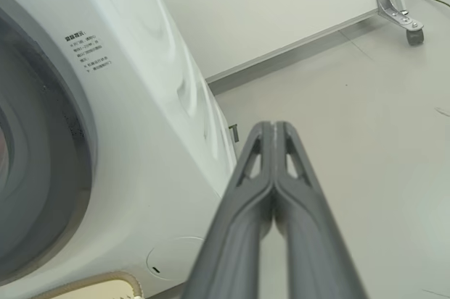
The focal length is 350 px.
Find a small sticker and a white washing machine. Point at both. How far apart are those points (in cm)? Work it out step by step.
Small sticker: at (86, 46), depth ≈ 36.1 cm
White washing machine: at (15, 151), depth ≈ 39.8 cm
Offset in the image plane ≈ 14.8 cm
Depth offset = 39.8 - 36.1 = 3.7 cm
Distance = √(offset in the image plane² + depth offset²) = √(14.8² + 3.7²) = 15.3 cm
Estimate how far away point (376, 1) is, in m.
1.013
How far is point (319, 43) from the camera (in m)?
1.144
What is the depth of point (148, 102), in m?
0.407
